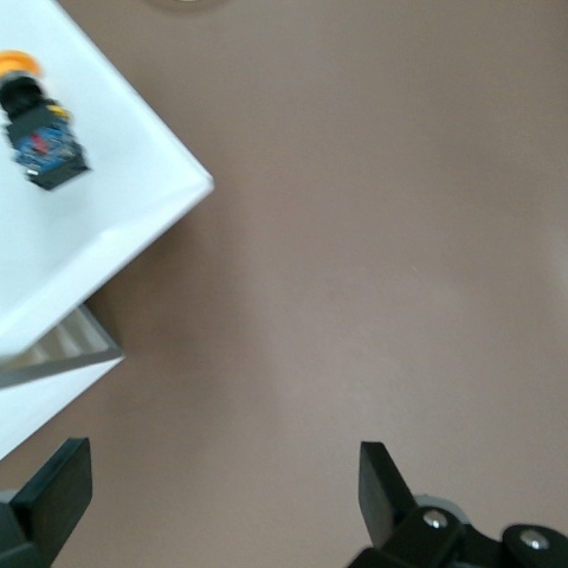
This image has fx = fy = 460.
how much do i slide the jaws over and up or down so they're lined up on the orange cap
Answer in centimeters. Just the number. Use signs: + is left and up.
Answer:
(14.9, 18.2)
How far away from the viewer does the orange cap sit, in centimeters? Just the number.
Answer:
28.2
